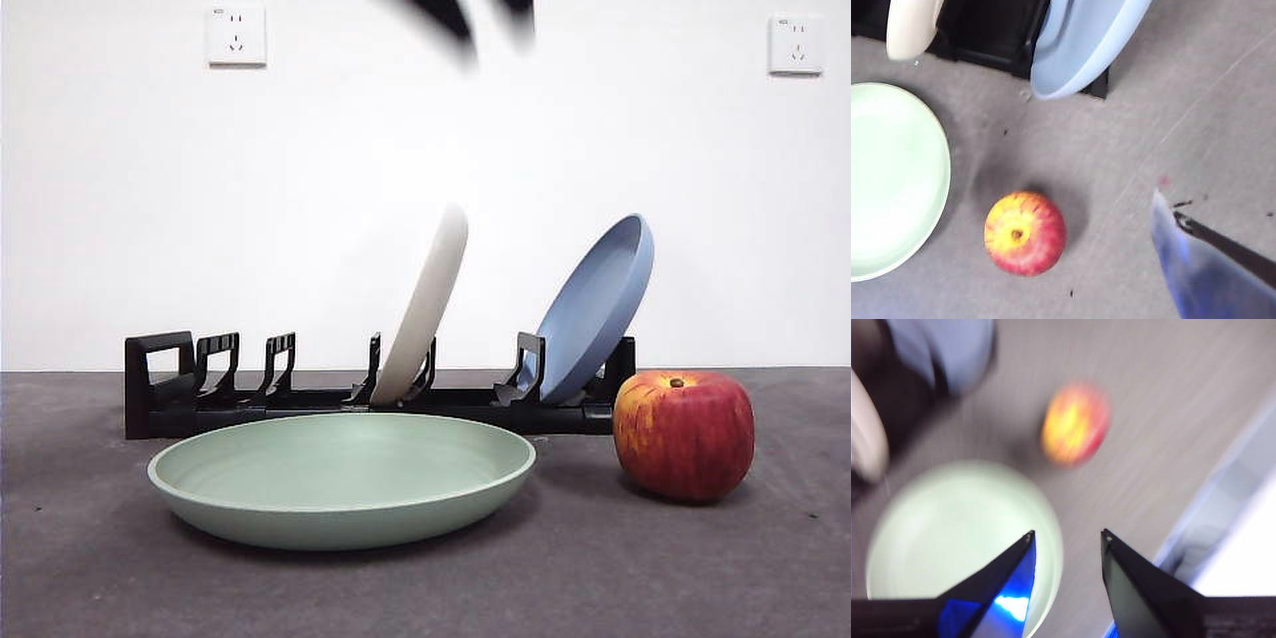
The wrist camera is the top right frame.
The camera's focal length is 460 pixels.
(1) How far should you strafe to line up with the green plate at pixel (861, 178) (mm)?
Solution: Left by 142mm
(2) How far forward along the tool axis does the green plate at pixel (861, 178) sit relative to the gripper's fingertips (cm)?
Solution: 32cm
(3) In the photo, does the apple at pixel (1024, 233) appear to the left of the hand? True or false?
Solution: False
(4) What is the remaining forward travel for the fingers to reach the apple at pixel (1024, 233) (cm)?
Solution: 21cm
